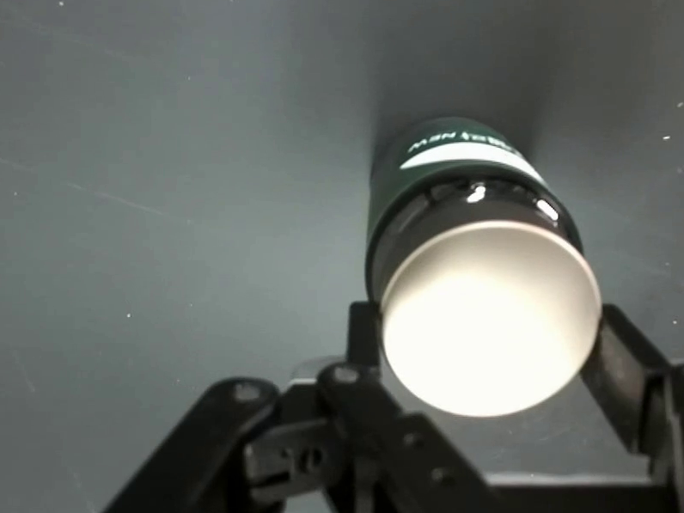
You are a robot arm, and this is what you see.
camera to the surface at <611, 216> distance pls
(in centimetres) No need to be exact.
26
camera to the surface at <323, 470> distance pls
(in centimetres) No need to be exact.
12
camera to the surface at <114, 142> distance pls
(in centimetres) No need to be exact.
26
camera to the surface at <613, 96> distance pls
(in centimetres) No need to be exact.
24
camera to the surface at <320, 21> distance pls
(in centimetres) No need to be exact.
24
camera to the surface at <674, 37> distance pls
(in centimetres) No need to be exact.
23
